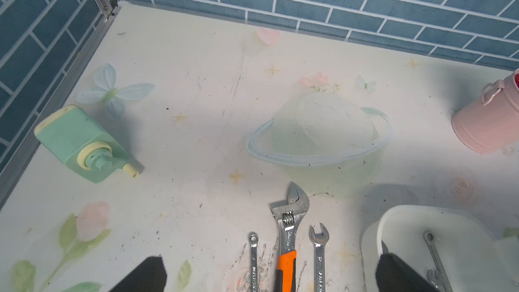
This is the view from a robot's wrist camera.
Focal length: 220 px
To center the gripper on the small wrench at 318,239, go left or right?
Right.
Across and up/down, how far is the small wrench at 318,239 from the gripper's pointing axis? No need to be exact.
Right by 7 cm / down by 18 cm.
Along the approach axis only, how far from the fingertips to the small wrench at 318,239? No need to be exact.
About 15 cm.
